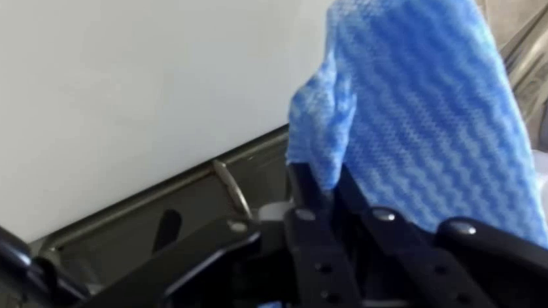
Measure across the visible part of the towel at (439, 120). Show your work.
Actual span: about 6.6 cm
Edge pixels: (310, 165), (513, 95)
Apparent span = sqrt((513 - 310)^2 + (165 - 95)^2) = 215 px
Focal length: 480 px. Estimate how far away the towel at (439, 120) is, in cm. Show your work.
Depth = focal length * actual span / apparent span = 480 * 6.6 / 215 = 14.7 cm
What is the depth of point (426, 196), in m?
0.162
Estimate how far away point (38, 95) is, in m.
0.226
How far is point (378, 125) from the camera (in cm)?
15.3
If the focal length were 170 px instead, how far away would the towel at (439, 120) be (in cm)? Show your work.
Depth = focal length * actual span / apparent span = 170 * 6.6 / 215 = 5.2 cm
